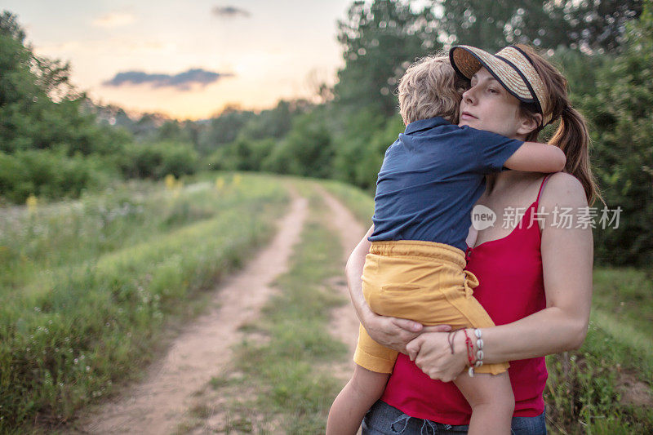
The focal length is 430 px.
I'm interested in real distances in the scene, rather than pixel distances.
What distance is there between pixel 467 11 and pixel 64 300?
14.6m

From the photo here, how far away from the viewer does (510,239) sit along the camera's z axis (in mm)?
1445

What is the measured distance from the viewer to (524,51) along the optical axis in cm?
157

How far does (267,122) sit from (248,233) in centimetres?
6186

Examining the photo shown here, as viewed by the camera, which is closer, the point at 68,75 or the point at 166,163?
the point at 68,75

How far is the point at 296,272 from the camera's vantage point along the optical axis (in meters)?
7.87

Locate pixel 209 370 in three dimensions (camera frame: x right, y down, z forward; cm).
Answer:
(-113, 147, 416)

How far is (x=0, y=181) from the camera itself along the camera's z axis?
4.09 meters

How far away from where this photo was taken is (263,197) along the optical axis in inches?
682

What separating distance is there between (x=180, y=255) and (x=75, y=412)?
366 centimetres

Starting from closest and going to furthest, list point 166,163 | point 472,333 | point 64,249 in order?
point 472,333 → point 64,249 → point 166,163

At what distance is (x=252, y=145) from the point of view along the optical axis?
48.9 m

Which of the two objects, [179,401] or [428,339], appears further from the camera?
[179,401]

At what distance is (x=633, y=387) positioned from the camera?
276 centimetres

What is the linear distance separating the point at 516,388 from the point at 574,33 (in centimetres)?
1233

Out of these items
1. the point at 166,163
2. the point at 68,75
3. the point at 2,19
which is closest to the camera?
the point at 2,19

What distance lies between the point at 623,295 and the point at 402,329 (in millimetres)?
6310

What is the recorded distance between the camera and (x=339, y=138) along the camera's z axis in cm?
4259

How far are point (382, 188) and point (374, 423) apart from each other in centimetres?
91

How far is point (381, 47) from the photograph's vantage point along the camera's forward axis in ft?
75.0

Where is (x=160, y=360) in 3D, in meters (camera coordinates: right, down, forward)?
(-1.63, 1.40, 4.25)

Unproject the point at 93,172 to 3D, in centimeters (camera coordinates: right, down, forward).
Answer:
(-347, -67, 643)
